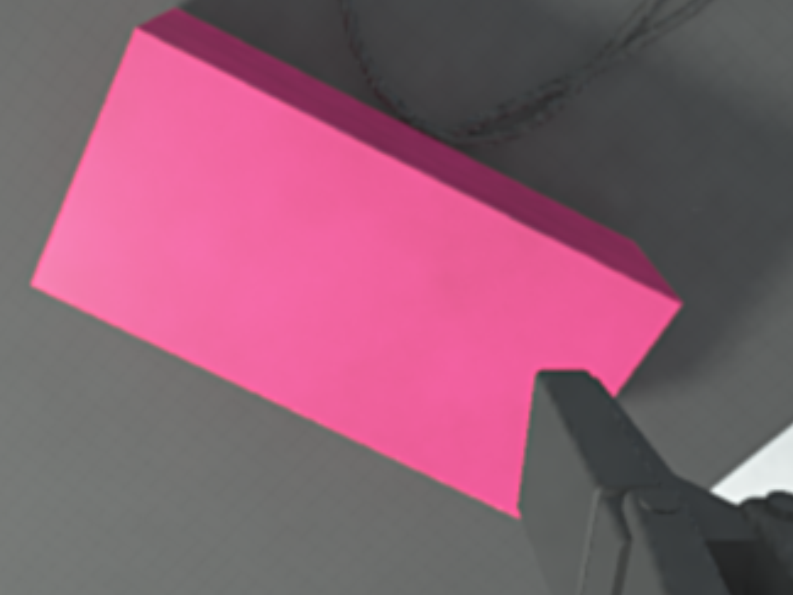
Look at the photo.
What's the remaining forward stroke to the box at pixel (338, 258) in centimeters? Round it. Leave out the unit.
19
Robot self-check: advance 40cm in gripper direction; still short of the spot at pixel (331, 417)? (yes/no)
No.
Sideways adjustment for the box in centimeters? Round it. Leave out the unit. Count right as positive.
+3
tool tip to the spot at pixel (686, 106), distance please
(in centimeters) Round it. Leave out the unit.
30
Quick sanity check: is the spot at pixel (338, 334) closer than 50cm to the end effector tips? (yes/no)
Yes.
